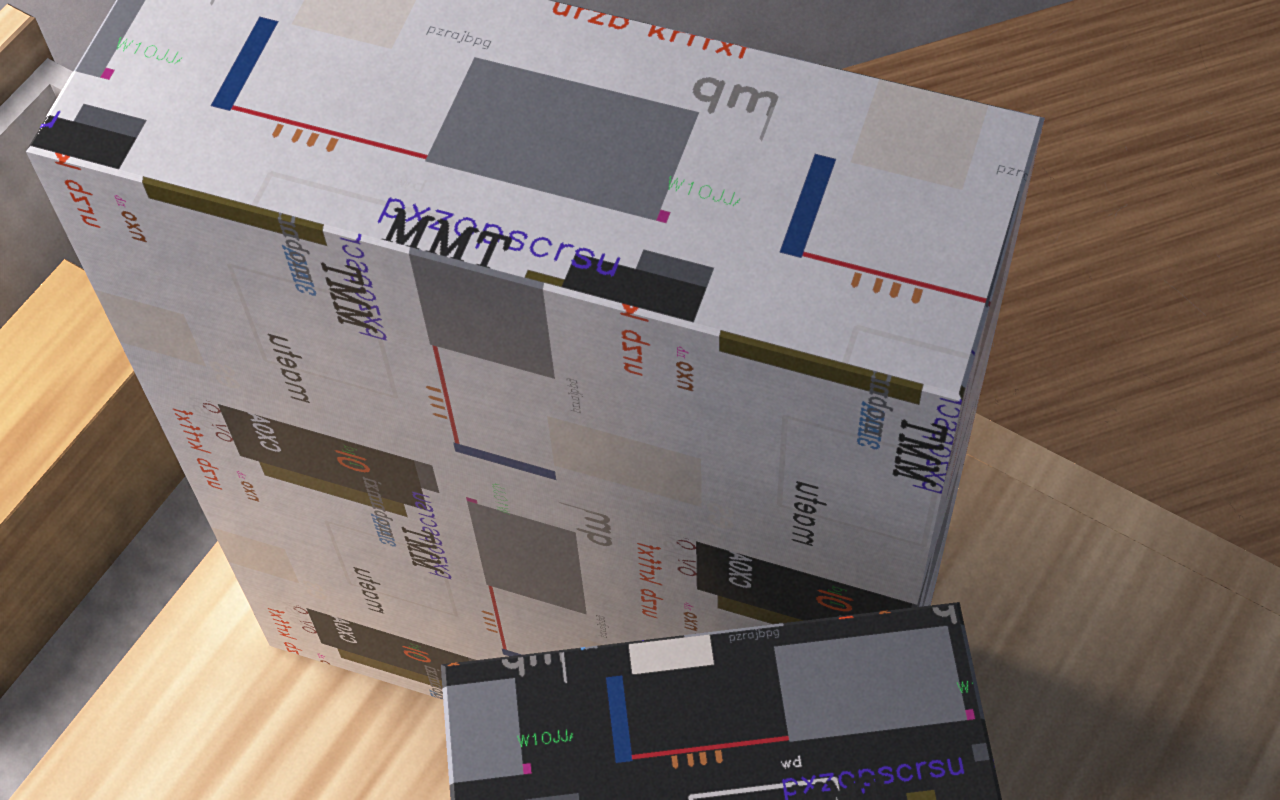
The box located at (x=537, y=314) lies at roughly 33 cm from the camera.
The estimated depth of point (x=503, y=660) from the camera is 34 cm.
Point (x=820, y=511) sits 36 cm from the camera.
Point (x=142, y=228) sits 35 cm from the camera.
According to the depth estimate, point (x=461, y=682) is 34 cm from the camera.
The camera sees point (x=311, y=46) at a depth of 35 cm.
